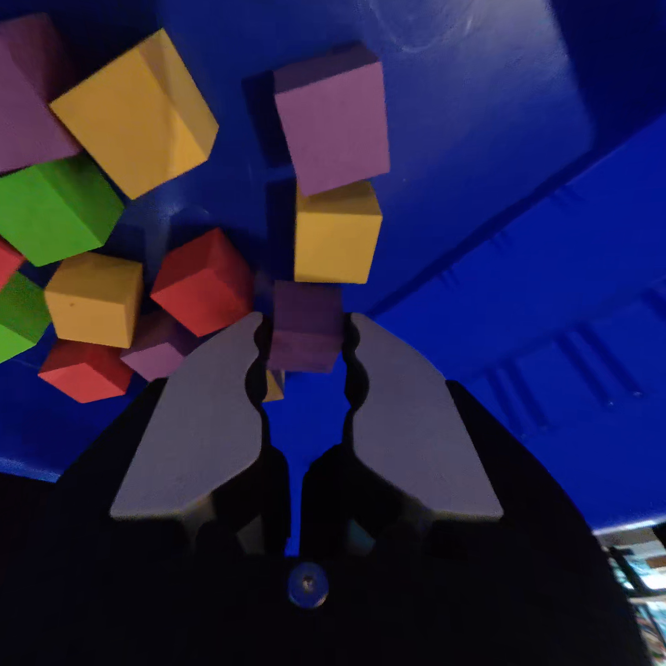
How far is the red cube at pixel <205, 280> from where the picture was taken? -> The depth is 11.4 centimeters.
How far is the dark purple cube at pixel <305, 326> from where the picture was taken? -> The depth is 12.4 centimeters.
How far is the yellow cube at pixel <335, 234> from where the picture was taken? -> The depth is 10.9 centimeters.
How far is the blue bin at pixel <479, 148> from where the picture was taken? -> The depth is 12.2 centimeters.
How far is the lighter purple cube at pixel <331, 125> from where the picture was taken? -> The depth is 8.7 centimeters.
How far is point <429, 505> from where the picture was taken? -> The depth is 6.5 centimeters.
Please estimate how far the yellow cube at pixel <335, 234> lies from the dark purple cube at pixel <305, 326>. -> Around 3.3 centimeters, point to point.
